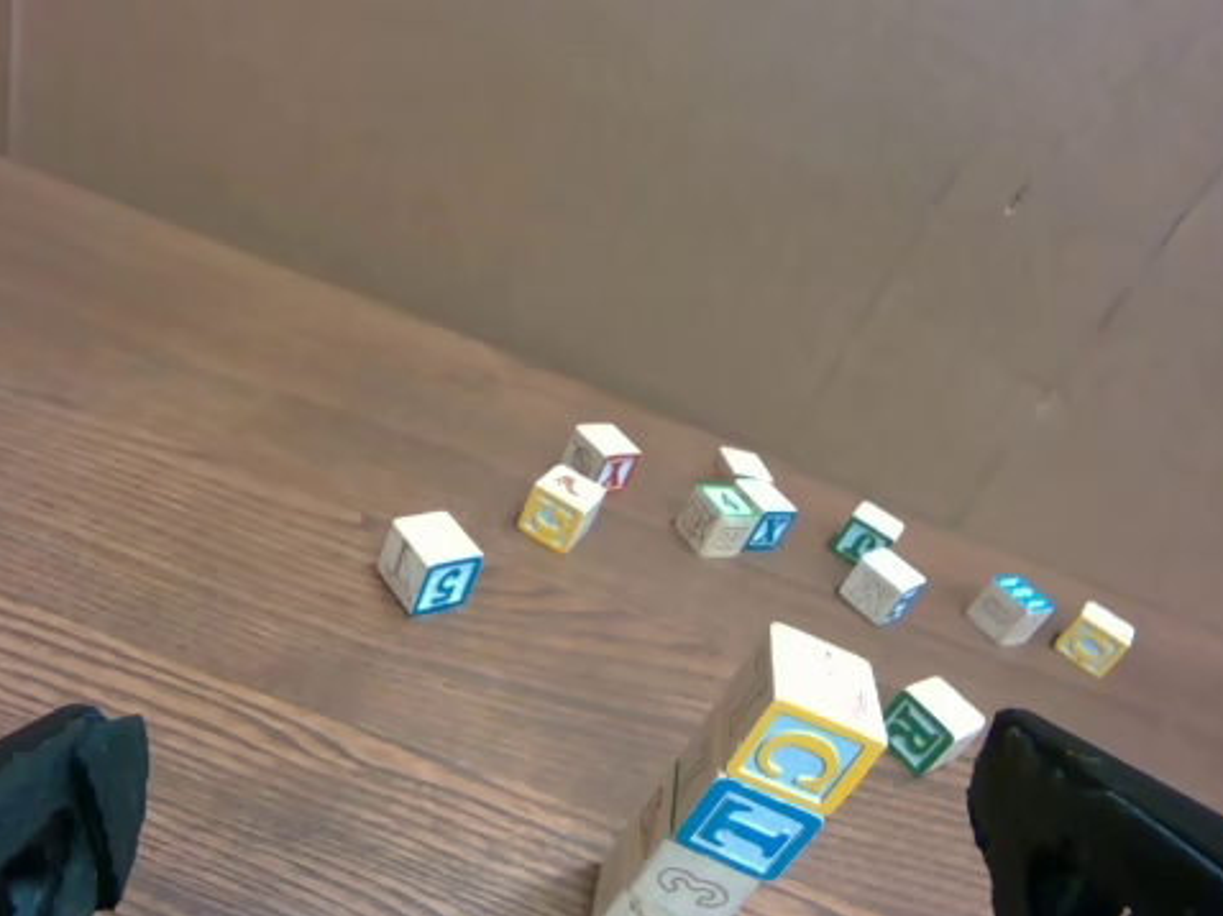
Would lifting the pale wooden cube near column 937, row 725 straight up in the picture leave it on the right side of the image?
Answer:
Yes
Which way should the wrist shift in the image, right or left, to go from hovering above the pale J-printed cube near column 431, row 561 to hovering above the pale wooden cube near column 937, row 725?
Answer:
Right
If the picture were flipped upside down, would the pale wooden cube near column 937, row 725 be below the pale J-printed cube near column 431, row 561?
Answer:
No
